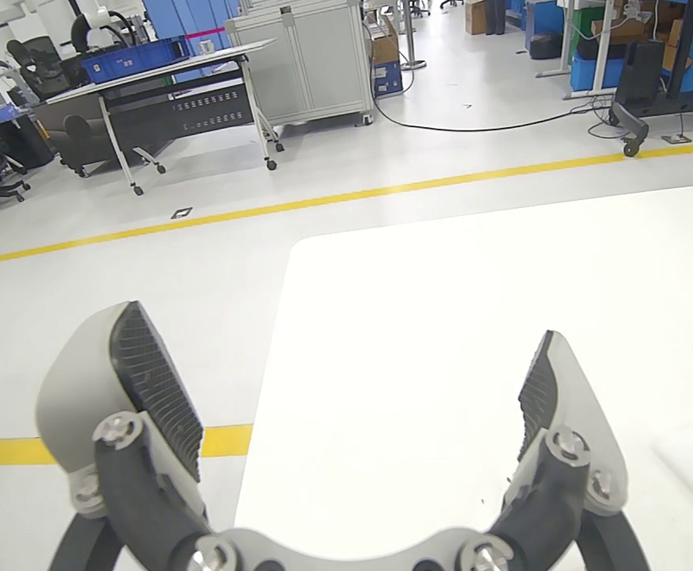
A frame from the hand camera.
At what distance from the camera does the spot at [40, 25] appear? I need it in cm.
317.8 cm.
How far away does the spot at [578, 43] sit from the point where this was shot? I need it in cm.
268.4 cm.
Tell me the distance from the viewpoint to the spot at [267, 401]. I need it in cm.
35.1 cm.
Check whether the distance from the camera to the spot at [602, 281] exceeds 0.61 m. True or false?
False.
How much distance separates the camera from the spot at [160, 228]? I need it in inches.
92.8 in.
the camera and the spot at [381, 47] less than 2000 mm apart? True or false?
False.
